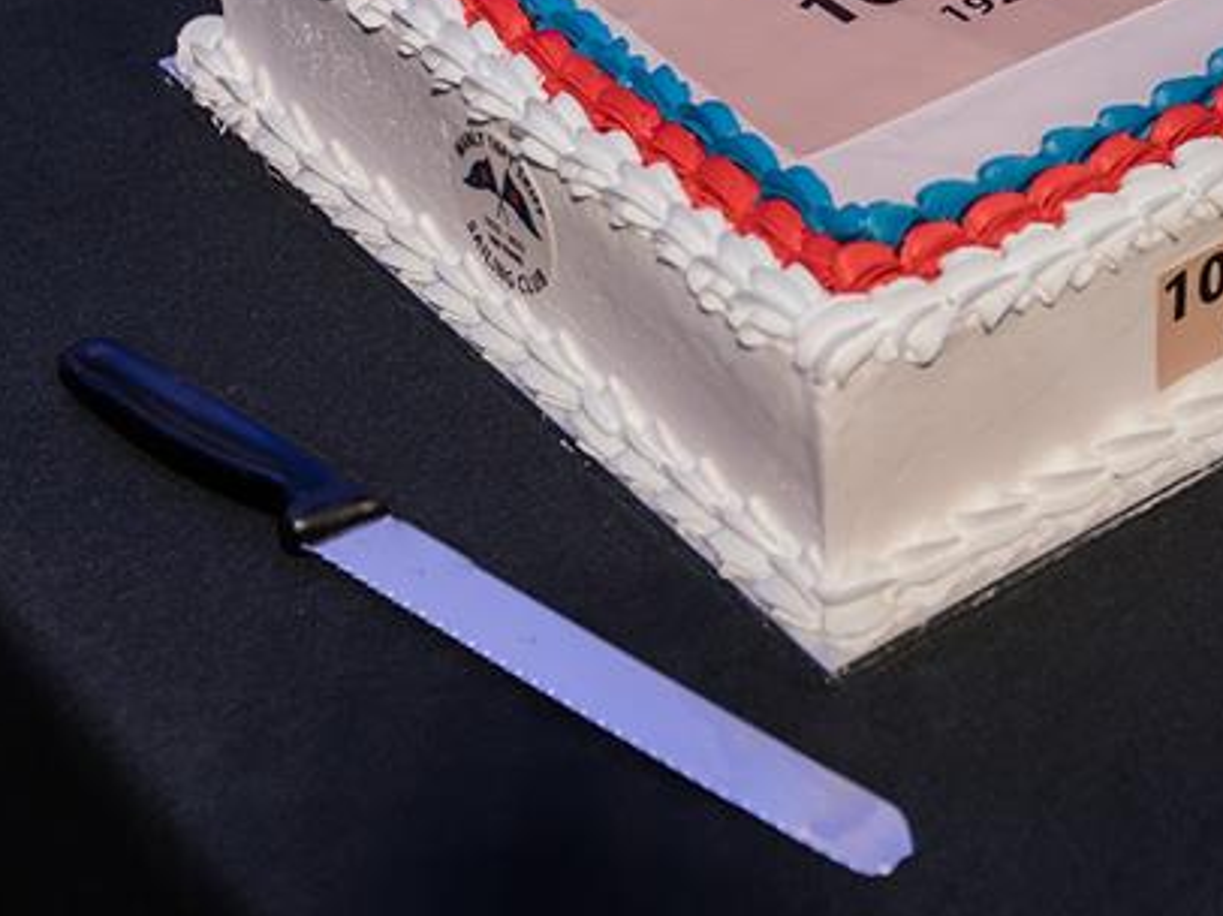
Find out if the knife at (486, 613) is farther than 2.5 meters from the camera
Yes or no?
No.
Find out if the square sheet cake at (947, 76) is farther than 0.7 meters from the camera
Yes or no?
Yes.
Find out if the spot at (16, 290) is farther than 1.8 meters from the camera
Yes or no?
No.
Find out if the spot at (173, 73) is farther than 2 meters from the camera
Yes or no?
No.
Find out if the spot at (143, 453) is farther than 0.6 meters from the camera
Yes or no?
Yes.
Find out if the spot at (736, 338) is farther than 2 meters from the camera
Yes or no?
No.
